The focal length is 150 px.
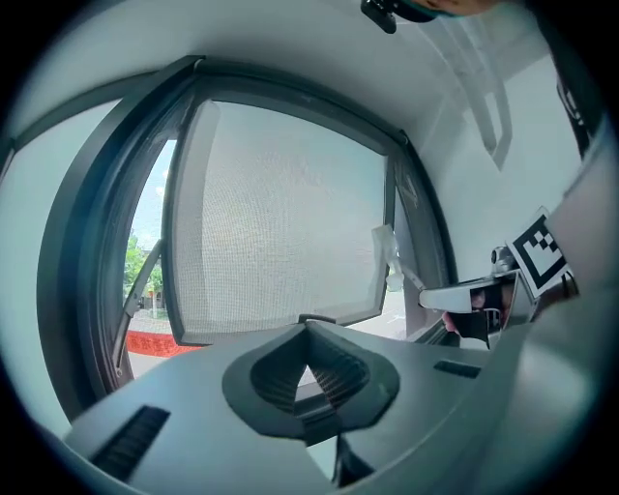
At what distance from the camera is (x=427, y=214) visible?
0.456m

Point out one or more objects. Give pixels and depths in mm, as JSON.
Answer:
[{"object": "screen", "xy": [281, 222], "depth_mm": 440}]

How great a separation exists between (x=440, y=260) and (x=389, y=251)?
202 mm

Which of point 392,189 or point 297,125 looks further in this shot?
point 392,189

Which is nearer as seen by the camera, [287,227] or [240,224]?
[240,224]

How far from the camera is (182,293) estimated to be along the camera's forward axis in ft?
1.080

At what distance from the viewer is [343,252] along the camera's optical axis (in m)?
0.546

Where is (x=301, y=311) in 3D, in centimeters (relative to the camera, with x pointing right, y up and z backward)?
(-3.1, -23.2, -49.5)

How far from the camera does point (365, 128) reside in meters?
0.451

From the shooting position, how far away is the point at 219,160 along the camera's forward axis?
34.1 cm

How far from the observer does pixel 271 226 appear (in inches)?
16.82

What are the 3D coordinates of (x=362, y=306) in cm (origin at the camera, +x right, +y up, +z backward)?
(23.8, -27.5, -61.7)

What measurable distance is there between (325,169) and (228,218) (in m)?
0.363

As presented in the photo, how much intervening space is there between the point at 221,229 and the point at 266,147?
0.937 ft

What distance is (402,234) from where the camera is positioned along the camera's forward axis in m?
0.566

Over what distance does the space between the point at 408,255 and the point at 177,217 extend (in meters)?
0.813

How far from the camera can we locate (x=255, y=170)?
0.390 meters

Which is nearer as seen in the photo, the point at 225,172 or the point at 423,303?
the point at 423,303
